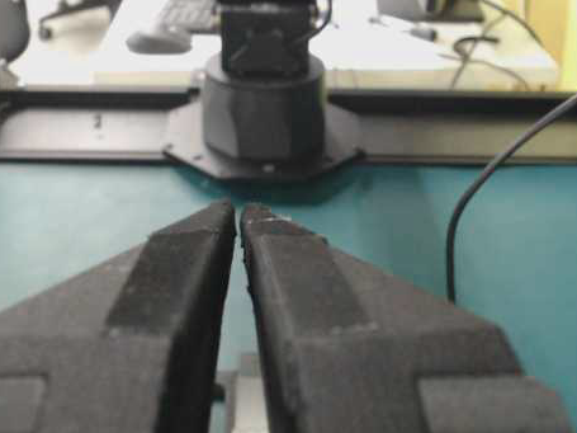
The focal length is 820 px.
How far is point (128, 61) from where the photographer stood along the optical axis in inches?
43.44

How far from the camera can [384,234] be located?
72.6 cm

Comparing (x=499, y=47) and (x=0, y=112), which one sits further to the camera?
(x=499, y=47)

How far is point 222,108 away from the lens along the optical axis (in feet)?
2.48

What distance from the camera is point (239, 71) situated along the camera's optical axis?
72.2 cm

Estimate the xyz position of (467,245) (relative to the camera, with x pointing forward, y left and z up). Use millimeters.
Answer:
(722, -156, -25)

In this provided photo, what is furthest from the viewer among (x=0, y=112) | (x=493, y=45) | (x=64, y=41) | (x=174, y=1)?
(x=64, y=41)

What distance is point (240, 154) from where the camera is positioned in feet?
2.56

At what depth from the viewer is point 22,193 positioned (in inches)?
30.04

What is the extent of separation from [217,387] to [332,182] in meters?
0.31

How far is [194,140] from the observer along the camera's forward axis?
0.83 metres

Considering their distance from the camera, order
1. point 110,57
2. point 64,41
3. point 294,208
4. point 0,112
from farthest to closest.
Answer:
point 64,41
point 110,57
point 0,112
point 294,208

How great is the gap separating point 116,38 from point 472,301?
73.2 cm

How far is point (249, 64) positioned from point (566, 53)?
4.445 ft

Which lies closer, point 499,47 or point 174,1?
point 499,47

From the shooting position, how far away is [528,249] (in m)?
0.72

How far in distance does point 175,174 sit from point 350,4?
669 millimetres

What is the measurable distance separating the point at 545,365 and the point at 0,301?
1.327 ft

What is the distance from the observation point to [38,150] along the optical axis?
829 millimetres

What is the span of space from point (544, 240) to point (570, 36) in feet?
4.08

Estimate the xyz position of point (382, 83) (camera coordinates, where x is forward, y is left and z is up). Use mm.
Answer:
(1118, -127, 181)

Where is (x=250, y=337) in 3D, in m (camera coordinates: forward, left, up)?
(0.602, 0.028, -0.088)
